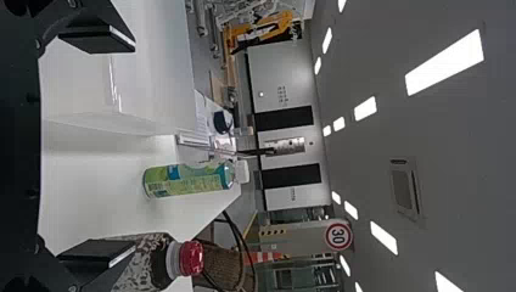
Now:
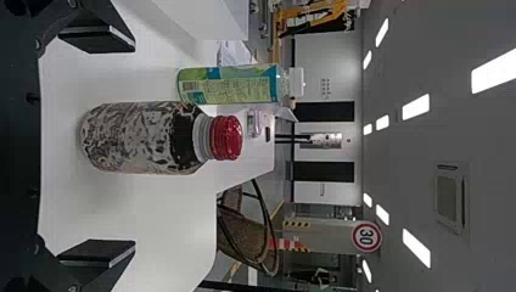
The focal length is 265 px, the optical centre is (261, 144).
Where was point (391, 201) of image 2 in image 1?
[356, 196]
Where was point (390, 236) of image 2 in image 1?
[360, 230]
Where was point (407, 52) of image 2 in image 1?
[351, 59]
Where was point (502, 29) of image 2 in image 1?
[422, 40]
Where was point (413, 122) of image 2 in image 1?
[364, 122]
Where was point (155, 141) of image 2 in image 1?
[139, 277]
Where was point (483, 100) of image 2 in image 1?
[419, 100]
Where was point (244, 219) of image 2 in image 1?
[218, 249]
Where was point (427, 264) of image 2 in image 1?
[395, 252]
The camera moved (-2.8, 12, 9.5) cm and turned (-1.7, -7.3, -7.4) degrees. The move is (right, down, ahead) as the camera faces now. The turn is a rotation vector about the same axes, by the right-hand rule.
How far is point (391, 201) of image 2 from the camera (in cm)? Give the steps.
Same point in image 1: (356, 196)
Lens distortion: small
With the camera's turn undone = (356, 196) rotated by (1.7, 7.3, 7.4) degrees = (388, 205)
Shift in y = 205 - 201 = 4 px, too small to triangulate
Estimated depth ≈ 535.0 cm
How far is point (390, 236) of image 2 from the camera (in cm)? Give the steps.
Same point in image 1: (360, 230)
Lens distortion: small
With the camera's turn undone = (360, 230) rotated by (1.7, 7.3, 7.4) degrees = (387, 241)
Shift in y = 241 - 236 = 5 px, too small to triangulate
Estimated depth ≈ 533.0 cm
